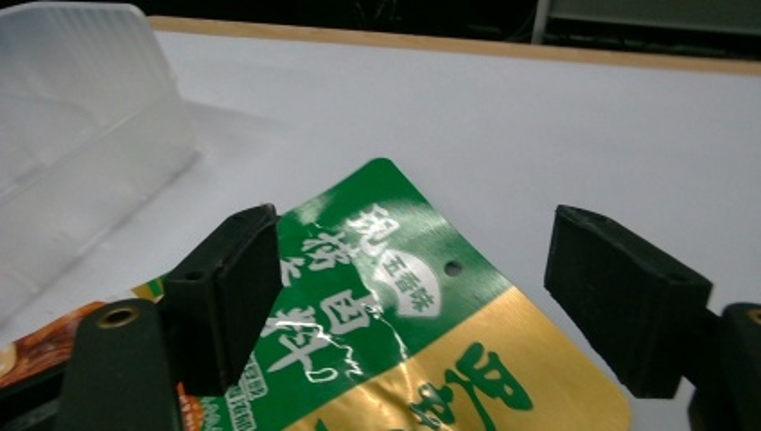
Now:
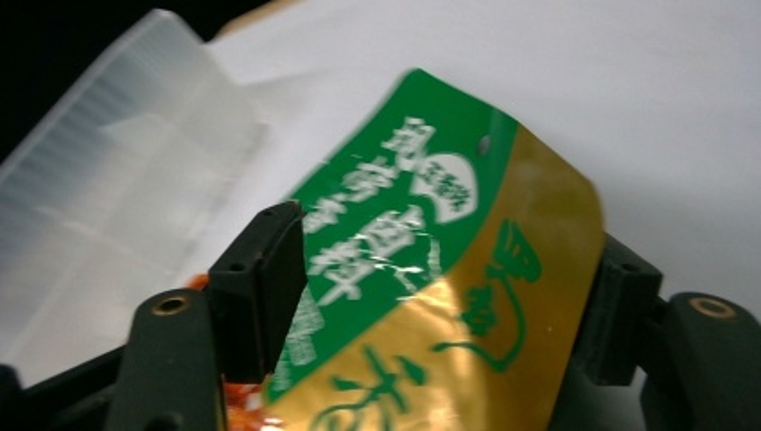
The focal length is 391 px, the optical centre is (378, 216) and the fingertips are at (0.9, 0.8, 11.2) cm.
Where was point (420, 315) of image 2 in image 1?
[376, 398]
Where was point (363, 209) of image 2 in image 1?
[321, 279]
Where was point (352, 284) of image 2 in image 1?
[305, 355]
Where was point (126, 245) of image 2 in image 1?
out of view
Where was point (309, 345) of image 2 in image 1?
[248, 413]
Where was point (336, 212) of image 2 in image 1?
[291, 276]
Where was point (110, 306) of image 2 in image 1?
out of view
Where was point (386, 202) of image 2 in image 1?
[347, 279]
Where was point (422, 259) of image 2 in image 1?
[381, 346]
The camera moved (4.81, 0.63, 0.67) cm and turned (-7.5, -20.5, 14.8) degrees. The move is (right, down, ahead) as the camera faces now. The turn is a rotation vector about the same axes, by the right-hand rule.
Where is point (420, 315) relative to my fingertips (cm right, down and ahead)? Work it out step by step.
In image 1: (376, 398)
Lens distortion: small
Corrected for the turn = (376, 398) rotated by (7.5, 20.5, -14.8) degrees = (560, 327)
Parallax in x = 560 - 420 = 140 px
Pixels from centre = 560 - 378 = 182 px
Depth = (focal length × move right - pixels from centre × move ahead) / parallax = (391 × 4.81 - 182 × 0.67) / 140 = (1880.71 - 121.94) / 140 = 1758.77 / 140 = 12.6 cm
Right of the camera = (x - centre x) × depth / focal length = (420 - 378) × 12.6 / 391 = 1.4 cm
Down from the camera = (y - centre y) × depth / focal length = (315 - 216) × 12.6 / 391 = 3.2 cm
From the fingertips = (right, down, depth) - fingertips = (1.4, 3.2, 12.6) - (0.9, 0.8, 11.2) = (0.5, 2.4, 1.4) cm
Would the fingertips close on that exact spot? no
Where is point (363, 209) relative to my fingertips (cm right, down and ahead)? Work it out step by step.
In image 1: (321, 279)
Lens distortion: small
Corrected for the turn = (321, 279) rotated by (7.5, 20.5, -14.8) degrees = (473, 222)
Parallax in x = 473 - 363 = 110 px
Pixels from centre = 473 - 378 = 95 px
Depth = (focal length × move right - pixels from centre × move ahead) / parallax = (391 × 4.81 - 95 × 0.67) / 110 = (1880.71 - 63.65) / 110 = 1817.06 / 110 = 16.5 cm
Right of the camera = (x - centre x) × depth / focal length = (363 - 378) × 16.5 / 391 = -0.6 cm
Down from the camera = (y - centre y) × depth / focal length = (209 - 216) × 16.5 / 391 = -0.3 cm
From the fingertips = (right, down, depth) - fingertips = (-0.6, -0.3, 16.5) - (0.9, 0.8, 11.2) = (-1.5, -1.1, 5.3) cm
Would the fingertips close on that exact spot? no
